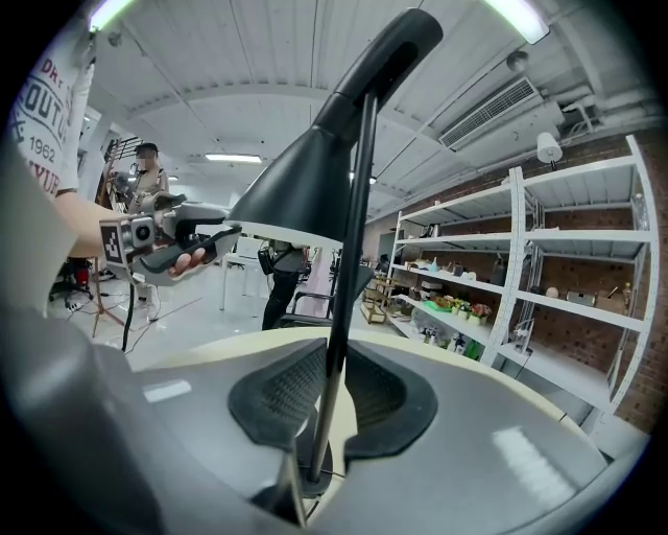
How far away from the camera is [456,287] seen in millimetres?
1894

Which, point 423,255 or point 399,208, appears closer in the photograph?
point 423,255

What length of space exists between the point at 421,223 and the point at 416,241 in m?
0.76

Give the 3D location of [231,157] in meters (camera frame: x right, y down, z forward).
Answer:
(-1.989, -2.012, 2.278)

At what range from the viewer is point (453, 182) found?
2.06 metres

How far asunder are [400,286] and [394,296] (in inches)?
11.50

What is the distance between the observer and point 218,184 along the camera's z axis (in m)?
3.93

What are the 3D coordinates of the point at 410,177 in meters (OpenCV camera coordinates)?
(1.562, -1.858, 2.916)

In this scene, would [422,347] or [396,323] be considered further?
[396,323]

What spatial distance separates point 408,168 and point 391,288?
7.647ft

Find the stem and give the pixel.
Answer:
(351, 230)

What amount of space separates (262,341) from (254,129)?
3247 mm

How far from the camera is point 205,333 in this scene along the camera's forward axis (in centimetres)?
137.0

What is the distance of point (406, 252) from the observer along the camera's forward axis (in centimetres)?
327.2

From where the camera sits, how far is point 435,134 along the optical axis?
1.49m

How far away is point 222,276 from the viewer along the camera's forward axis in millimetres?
1829

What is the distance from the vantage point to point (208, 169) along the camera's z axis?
3.39 meters

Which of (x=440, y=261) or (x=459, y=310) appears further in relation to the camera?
(x=440, y=261)
